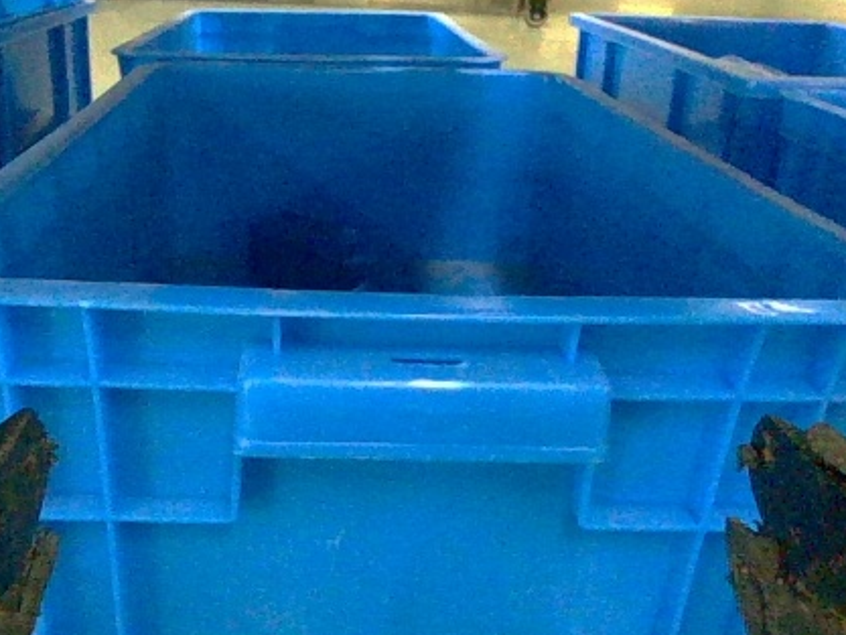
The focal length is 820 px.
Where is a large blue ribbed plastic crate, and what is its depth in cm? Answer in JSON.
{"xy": [248, 29], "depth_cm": 102.0}
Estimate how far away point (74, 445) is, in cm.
24.3
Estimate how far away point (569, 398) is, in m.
0.221
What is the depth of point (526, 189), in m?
0.625
